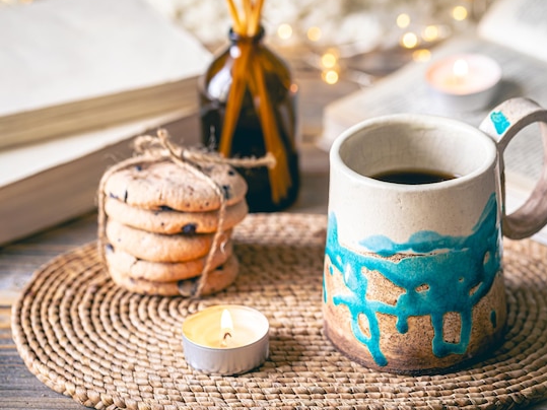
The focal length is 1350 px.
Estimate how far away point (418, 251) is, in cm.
58.3
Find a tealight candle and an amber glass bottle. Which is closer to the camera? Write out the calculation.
Tealight candle: at (225, 339), depth ≈ 62.3 cm
Amber glass bottle: at (253, 118), depth ≈ 74.1 cm
Depths: 62.3 < 74.1
Closer: tealight candle
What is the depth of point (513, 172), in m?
0.714
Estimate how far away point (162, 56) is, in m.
0.798
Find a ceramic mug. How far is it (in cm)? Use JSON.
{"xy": [430, 234], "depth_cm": 58.0}
